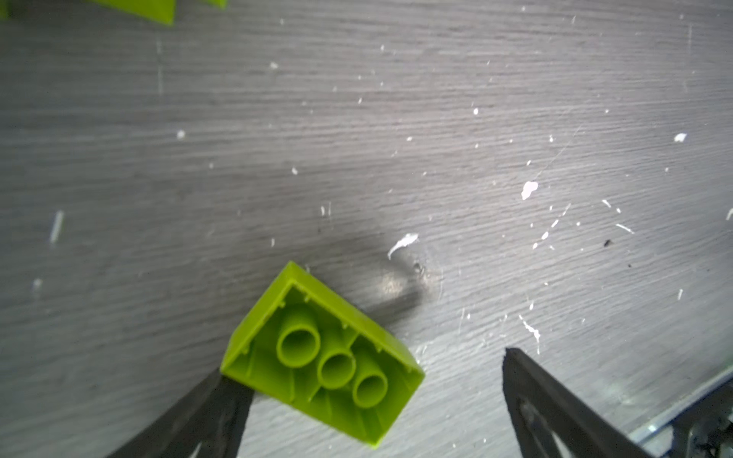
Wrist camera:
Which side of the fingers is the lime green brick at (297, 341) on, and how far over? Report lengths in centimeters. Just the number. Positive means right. -2.5
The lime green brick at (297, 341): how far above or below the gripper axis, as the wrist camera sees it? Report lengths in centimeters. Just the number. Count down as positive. -1.7
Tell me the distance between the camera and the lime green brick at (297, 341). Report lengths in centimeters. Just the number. 8.4
